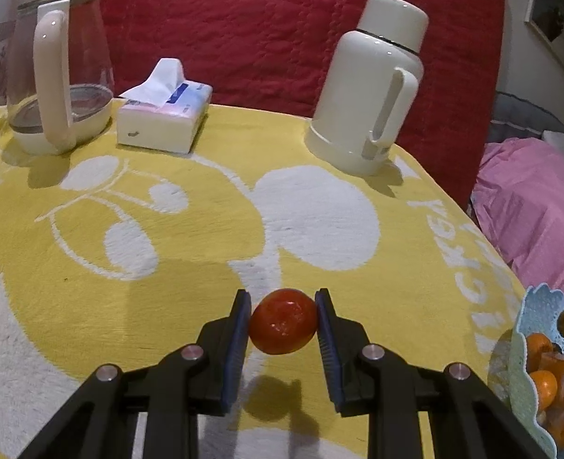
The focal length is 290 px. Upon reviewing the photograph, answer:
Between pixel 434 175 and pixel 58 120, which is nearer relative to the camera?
pixel 58 120

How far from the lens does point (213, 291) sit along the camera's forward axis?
0.620ft

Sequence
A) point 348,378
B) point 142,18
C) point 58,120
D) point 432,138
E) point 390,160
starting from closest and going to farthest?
point 348,378, point 58,120, point 390,160, point 142,18, point 432,138

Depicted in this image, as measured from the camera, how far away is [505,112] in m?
1.104

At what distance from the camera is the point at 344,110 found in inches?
13.23

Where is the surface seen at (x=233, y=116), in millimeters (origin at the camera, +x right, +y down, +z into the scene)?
(-73, -166, 400)

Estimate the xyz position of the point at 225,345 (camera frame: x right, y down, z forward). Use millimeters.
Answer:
(-17, 36, 82)

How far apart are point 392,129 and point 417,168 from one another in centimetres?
18.4

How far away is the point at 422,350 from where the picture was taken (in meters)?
0.190

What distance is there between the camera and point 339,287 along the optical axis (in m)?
0.220

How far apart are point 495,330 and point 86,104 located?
0.505 m

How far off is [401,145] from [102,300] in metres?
0.990

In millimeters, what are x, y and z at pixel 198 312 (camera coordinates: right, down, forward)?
(-53, 53, 174)

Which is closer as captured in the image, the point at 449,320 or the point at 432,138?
the point at 449,320

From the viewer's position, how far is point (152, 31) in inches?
23.72

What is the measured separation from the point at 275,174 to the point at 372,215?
0.116 m

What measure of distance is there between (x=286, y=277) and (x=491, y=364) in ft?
0.673

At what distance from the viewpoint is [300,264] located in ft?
0.745

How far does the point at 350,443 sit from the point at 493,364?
16.2 centimetres

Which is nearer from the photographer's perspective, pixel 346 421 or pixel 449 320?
pixel 346 421

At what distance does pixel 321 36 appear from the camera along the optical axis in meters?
0.711

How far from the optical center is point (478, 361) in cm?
18.8

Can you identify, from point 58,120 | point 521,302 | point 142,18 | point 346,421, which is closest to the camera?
point 346,421
